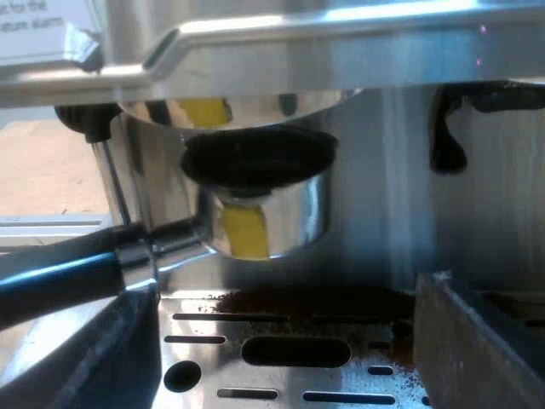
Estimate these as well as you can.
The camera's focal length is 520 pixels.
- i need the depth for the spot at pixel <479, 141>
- 0.25 m
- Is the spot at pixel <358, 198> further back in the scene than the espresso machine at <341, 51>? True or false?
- true
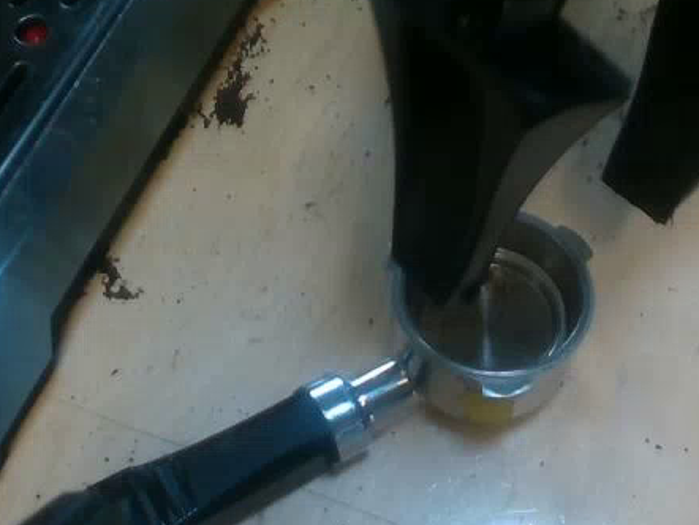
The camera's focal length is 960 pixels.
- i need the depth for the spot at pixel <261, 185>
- 0.35 m
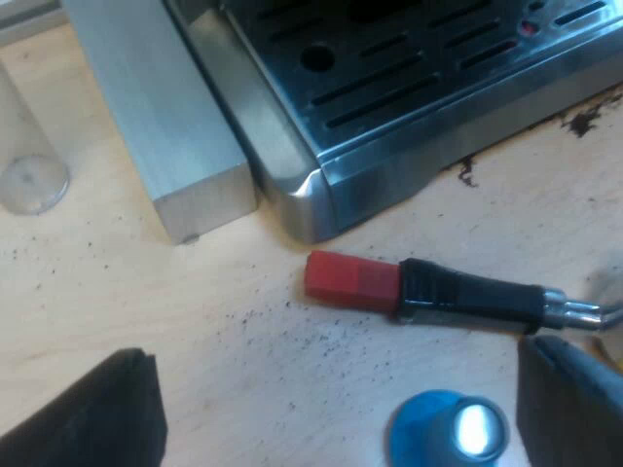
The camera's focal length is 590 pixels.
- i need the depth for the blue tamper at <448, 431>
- 0.23 m
